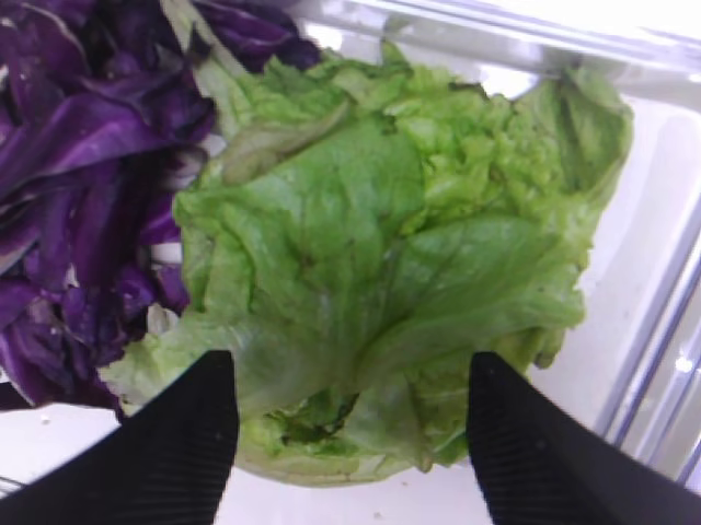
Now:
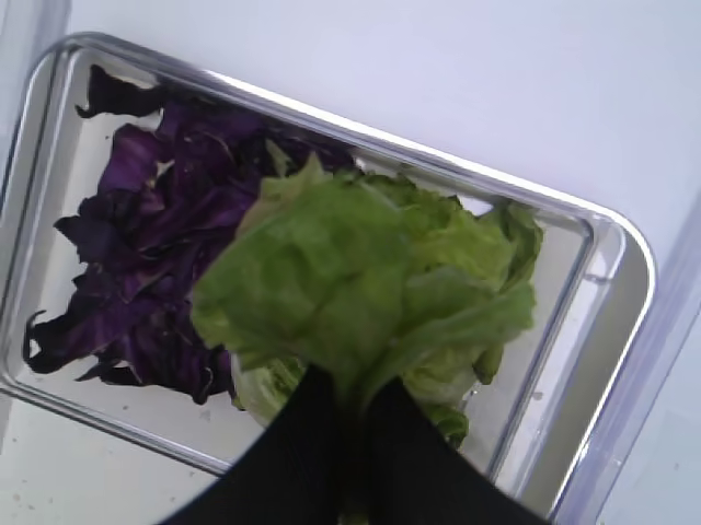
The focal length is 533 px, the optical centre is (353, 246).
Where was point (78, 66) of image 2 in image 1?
out of view
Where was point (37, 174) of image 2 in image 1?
out of view
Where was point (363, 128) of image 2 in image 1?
out of view
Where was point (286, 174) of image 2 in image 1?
[184, 64]
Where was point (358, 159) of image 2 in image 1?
[308, 23]
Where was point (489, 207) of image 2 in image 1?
[535, 79]
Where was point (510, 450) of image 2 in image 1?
hidden
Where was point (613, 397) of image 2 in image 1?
out of view
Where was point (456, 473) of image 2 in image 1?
on the gripper
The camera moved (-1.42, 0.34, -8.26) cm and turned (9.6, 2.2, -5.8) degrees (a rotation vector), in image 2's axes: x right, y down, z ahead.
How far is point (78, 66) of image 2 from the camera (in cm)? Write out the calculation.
Match in image 1: out of view, so can't triangulate
Depth ~ 20.7 cm
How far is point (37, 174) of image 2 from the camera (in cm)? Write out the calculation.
Match in image 1: out of view, so can't triangulate
Depth ~ 23.2 cm
